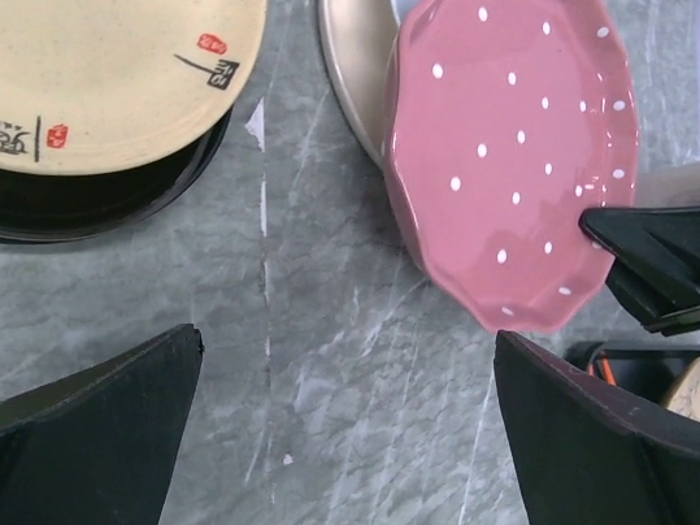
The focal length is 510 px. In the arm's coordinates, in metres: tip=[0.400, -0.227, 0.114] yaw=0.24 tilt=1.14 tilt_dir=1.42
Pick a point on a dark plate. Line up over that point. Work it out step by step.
Dark plate: pixel (0, 207)
Spot straight below the gripper: (210, 336)
Error right in the picture ~ -0.082 m
Error up in the picture ~ 0.038 m
Picture right, in the arm's axes = (cos(yaw), sin(yaw)) = (cos(0.24), sin(0.24)) = (0.971, 0.238)
Picture up, in the arm's axes = (-sin(yaw), cos(yaw)) = (-0.238, 0.971)
Move = error right * picture right + error up * picture up = -0.082 * (0.971, 0.238) + 0.038 * (-0.238, 0.971) = (-0.089, 0.017) m
New position = tip + move = (0.400, -0.227) + (-0.089, 0.017) = (0.311, -0.210) m
Distance to move = sqrt((-0.089)**2 + 0.017**2) = 0.091 m
Lined up already (within 0.02 m)? 0.091 >= 0.02, so no
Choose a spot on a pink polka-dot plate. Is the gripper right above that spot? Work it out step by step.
Pink polka-dot plate: pixel (512, 116)
Spot straight below the gripper: (210, 336)
Error right in the picture ~ 0.124 m
Error up in the picture ~ 0.115 m
Picture right, in the arm's axes = (cos(yaw), sin(yaw)) = (cos(0.24), sin(0.24)) = (0.971, 0.238)
Picture up, in the arm's axes = (-sin(yaw), cos(yaw)) = (-0.238, 0.971)
Move = error right * picture right + error up * picture up = 0.124 * (0.971, 0.238) + 0.115 * (-0.238, 0.971) = (0.093, 0.141) m
New position = tip + move = (0.400, -0.227) + (0.093, 0.141) = (0.493, -0.086) m
Distance to move = sqrt(0.093**2 + 0.141**2) = 0.169 m
Lined up (within 0.02 m)? 0.169 >= 0.02, so no
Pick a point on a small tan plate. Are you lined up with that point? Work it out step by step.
Small tan plate: pixel (99, 68)
Spot straight below the gripper: (210, 336)
Error right in the picture ~ -0.057 m
Error up in the picture ~ 0.093 m
Picture right, in the arm's axes = (cos(yaw), sin(yaw)) = (cos(0.24), sin(0.24)) = (0.971, 0.238)
Picture up, in the arm's axes = (-sin(yaw), cos(yaw)) = (-0.238, 0.971)
Move = error right * picture right + error up * picture up = -0.057 * (0.971, 0.238) + 0.093 * (-0.238, 0.971) = (-0.077, 0.077) m
New position = tip + move = (0.400, -0.227) + (-0.077, 0.077) = (0.323, -0.150) m
Distance to move = sqrt((-0.077)**2 + 0.077**2) = 0.109 m
Lined up (within 0.02 m)? 0.109 >= 0.02, so no
